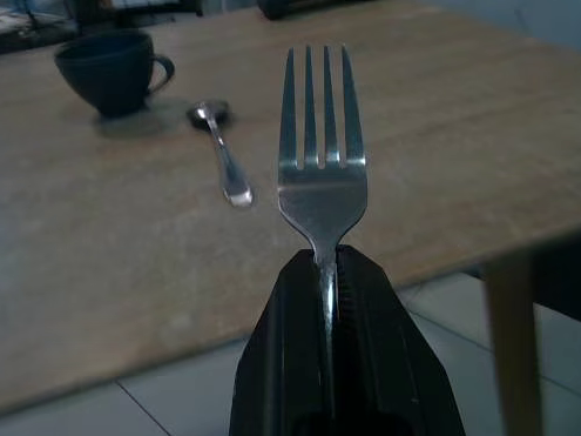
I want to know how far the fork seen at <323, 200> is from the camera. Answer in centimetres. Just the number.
12.2
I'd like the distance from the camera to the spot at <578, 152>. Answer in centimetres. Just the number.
32.3
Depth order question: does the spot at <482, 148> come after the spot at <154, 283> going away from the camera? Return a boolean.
true
